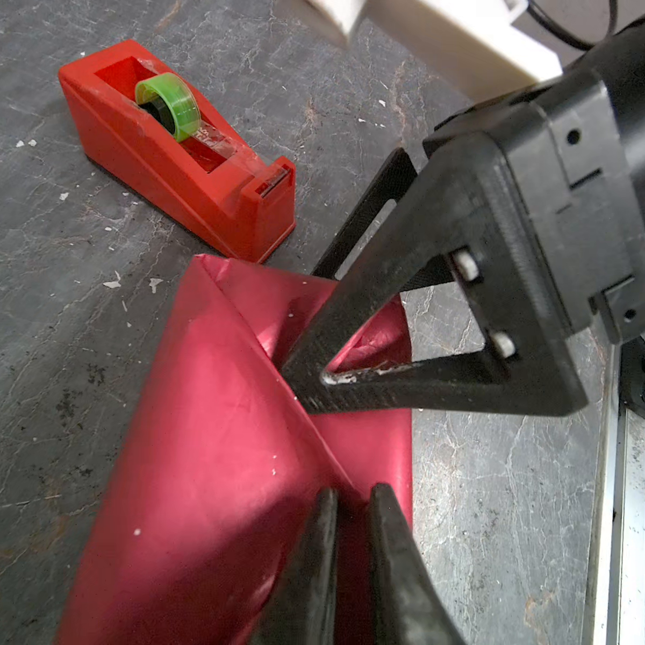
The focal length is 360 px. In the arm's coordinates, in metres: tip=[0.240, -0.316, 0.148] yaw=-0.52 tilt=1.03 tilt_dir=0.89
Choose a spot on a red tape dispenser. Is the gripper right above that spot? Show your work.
Red tape dispenser: pixel (157, 135)
Going straight down, the gripper lands at: (352, 513)
Gap right in the picture ≈ -0.107 m
Gap up in the picture ≈ 0.192 m
Picture right, in the arm's axes = (cos(yaw), sin(yaw)) = (cos(-0.52), sin(-0.52)) = (0.868, -0.497)
Picture up, in the arm's axes = (-sin(yaw), cos(yaw)) = (0.497, 0.868)
Move = gap right × picture right + gap up × picture up = -0.107 × (0.868, -0.497) + 0.192 × (0.497, 0.868) = (0.003, 0.220) m
New position = tip + move = (0.240, -0.316) + (0.003, 0.220) = (0.243, -0.096) m
Length of the move = √(0.003² + 0.220²) = 0.220 m
Lined up (within 0.02 m)? 0.220 ≥ 0.02, so no
